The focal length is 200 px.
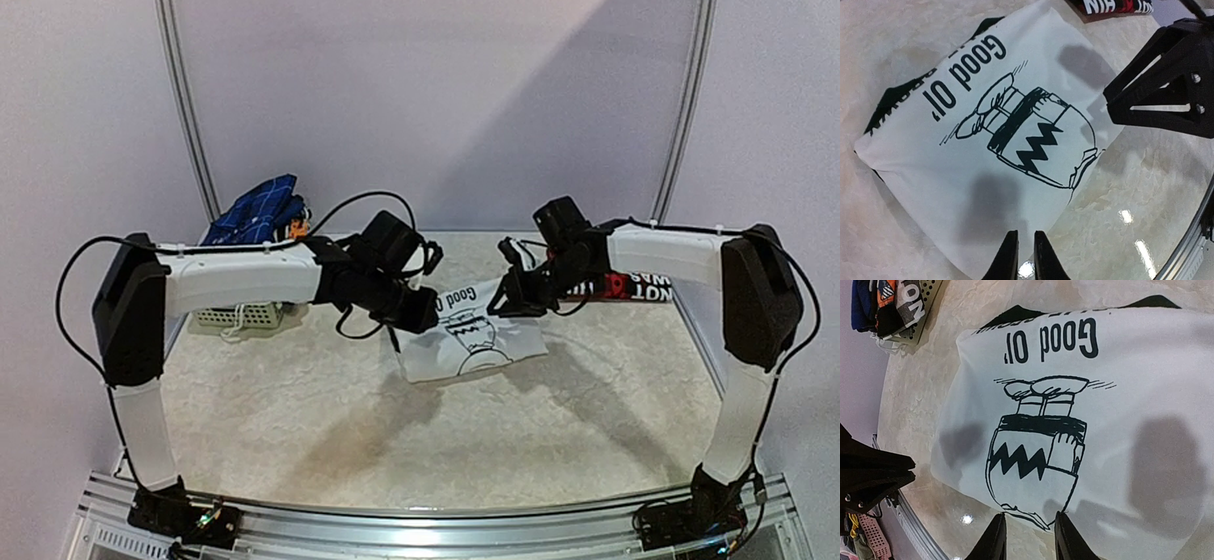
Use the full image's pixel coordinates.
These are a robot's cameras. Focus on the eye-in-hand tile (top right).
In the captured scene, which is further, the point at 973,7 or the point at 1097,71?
the point at 973,7

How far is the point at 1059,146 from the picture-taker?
182 mm

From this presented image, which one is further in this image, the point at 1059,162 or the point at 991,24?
the point at 991,24

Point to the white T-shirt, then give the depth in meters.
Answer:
[987, 175], 0.167 meters

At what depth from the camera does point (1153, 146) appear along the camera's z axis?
277 mm

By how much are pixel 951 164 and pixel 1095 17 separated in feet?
1.124

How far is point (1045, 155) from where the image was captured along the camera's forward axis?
17.8cm

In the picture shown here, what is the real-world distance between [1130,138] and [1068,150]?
0.142 m

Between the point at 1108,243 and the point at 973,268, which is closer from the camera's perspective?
the point at 973,268

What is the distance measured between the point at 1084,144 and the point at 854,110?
0.862 feet

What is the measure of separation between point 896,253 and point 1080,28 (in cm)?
40.4

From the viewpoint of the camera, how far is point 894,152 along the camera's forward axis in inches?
6.09

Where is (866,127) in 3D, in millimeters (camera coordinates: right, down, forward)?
(-173, -10, 170)

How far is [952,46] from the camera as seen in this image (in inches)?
8.80

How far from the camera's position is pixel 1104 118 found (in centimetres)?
20.3

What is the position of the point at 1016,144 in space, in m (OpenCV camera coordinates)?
(-0.009, 0.007, 0.179)

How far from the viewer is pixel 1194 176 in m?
0.300

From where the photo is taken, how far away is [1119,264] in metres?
0.221
